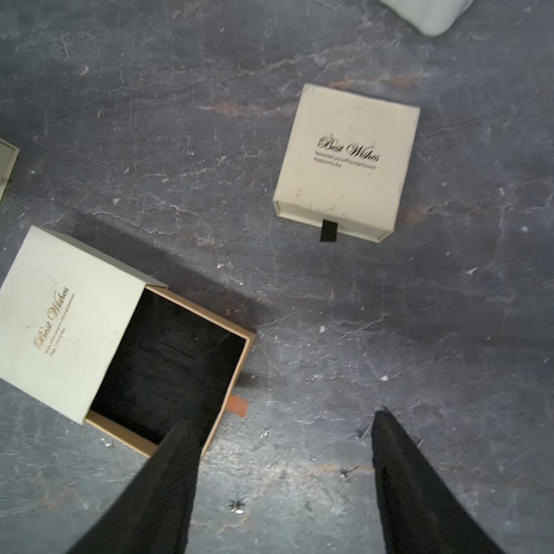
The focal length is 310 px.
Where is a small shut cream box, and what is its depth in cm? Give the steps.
Pixel: (347, 163)
Opposite edges: (286, 150), (405, 176)
Span in pixels = sqrt((405 - 286)**2 + (176 - 150)**2) = 122 px
True span ~ 7.9 cm
Distance from the camera = focal length * true span / span in pixels = 310 * 7.9 / 122 = 20.1 cm
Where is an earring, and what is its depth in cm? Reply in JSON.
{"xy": [237, 508], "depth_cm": 21.5}
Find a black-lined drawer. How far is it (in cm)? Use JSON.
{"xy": [174, 365], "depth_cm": 21.2}
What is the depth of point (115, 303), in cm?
20.5
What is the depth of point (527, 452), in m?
0.208
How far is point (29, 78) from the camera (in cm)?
26.8
